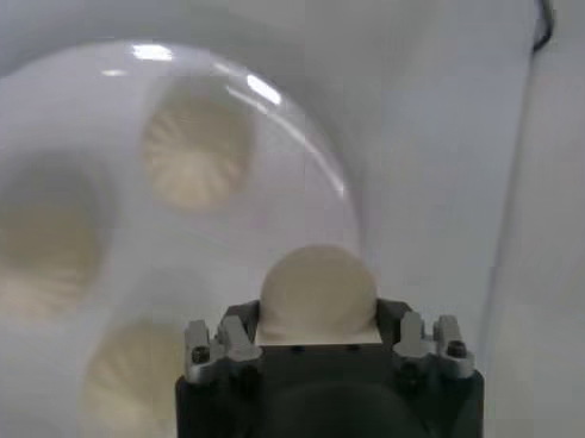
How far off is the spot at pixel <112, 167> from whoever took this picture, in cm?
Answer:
30.2
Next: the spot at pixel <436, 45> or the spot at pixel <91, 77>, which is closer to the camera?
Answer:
spot at pixel <91, 77>
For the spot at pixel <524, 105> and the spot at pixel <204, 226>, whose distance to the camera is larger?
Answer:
spot at pixel <524, 105>
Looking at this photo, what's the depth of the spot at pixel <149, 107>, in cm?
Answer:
30.2
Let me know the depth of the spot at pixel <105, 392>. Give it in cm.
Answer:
29.7
